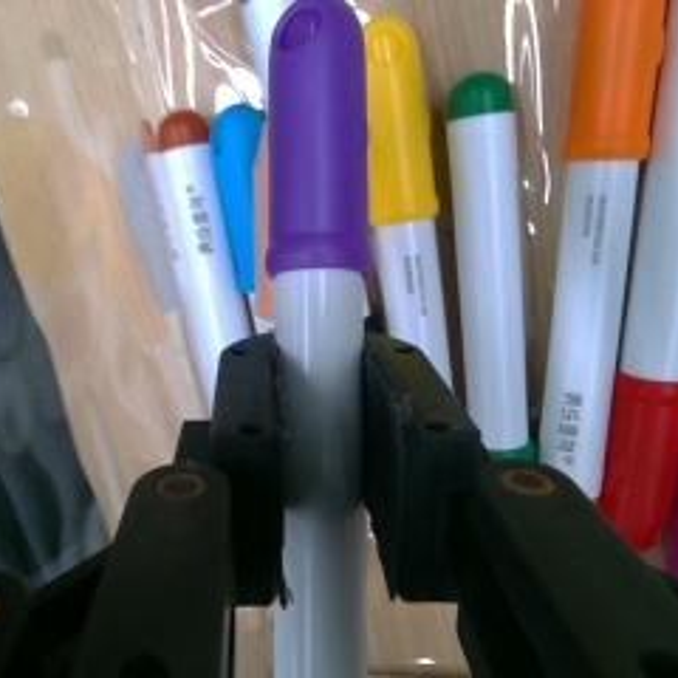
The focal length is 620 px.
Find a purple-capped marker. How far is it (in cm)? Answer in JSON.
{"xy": [317, 258], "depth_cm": 9.5}
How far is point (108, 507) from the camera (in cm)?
20.9
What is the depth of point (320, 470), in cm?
9.1
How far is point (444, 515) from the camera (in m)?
0.074
